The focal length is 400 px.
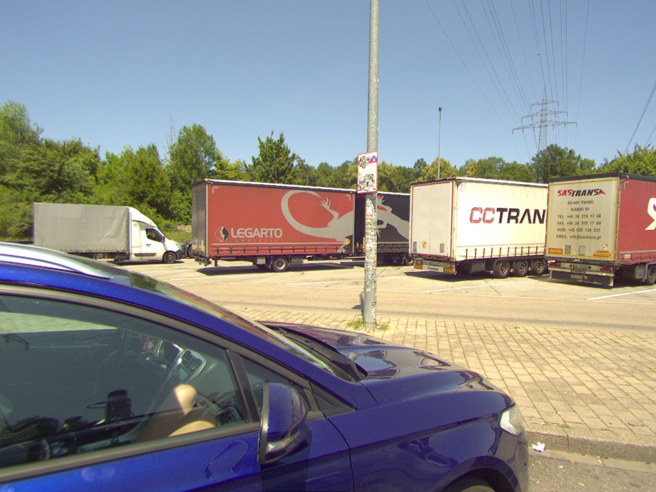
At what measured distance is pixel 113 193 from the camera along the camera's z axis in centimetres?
3623

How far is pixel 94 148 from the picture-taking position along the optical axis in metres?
45.7

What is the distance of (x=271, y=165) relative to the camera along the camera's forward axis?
142 feet

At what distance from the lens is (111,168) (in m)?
43.0

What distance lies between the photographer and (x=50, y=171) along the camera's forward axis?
115 feet

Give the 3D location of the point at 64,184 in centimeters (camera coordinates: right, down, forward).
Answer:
(-2460, -551, 3700)

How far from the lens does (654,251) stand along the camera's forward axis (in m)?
16.3

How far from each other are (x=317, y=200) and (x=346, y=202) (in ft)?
5.96

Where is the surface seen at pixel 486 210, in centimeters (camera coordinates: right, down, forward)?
(656, -142, 1700)

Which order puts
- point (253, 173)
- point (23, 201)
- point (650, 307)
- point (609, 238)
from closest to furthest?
point (650, 307) → point (609, 238) → point (23, 201) → point (253, 173)

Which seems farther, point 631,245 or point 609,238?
point 631,245

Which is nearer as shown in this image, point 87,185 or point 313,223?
point 313,223

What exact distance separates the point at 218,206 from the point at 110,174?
3236 cm

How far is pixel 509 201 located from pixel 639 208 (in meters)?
4.45

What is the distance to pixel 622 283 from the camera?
15.6 metres

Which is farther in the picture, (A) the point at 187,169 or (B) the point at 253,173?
(B) the point at 253,173

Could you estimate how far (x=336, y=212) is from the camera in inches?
813

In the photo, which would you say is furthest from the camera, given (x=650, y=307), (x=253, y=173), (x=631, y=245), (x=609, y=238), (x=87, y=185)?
(x=253, y=173)

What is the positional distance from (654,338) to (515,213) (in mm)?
12588

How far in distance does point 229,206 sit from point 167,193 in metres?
24.9

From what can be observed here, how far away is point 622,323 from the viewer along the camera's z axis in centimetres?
789

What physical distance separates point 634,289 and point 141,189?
3604cm

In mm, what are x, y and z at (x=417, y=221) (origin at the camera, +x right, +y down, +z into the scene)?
(3856, -1002, 17532)
